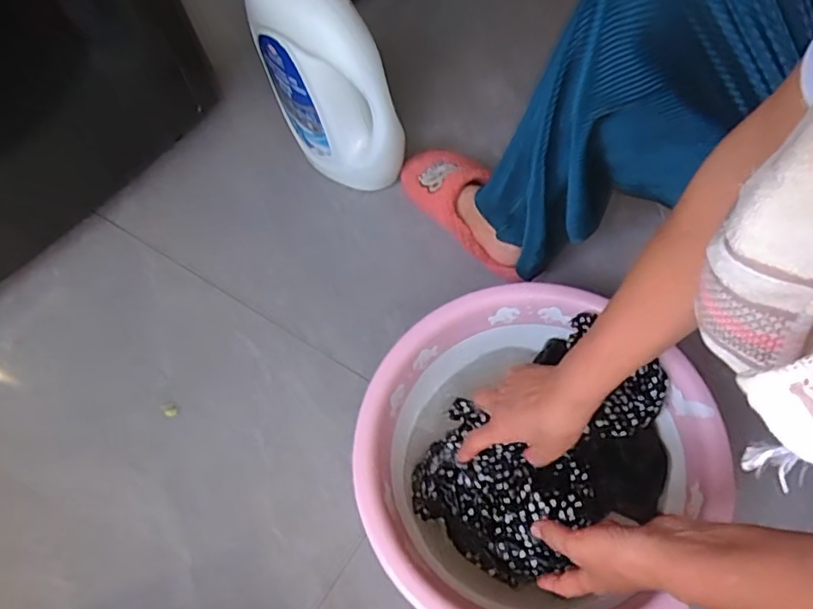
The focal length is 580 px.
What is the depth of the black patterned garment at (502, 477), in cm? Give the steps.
Endpoints: (424, 521), (658, 360)
True size ≈ 29.7 cm
Apparent size = √((658 − 424)² + (521 − 360)²) = 284 px
Depth = focal length × true size ÷ apparent size = 580 × 29.7 ÷ 284 = 60.7 cm
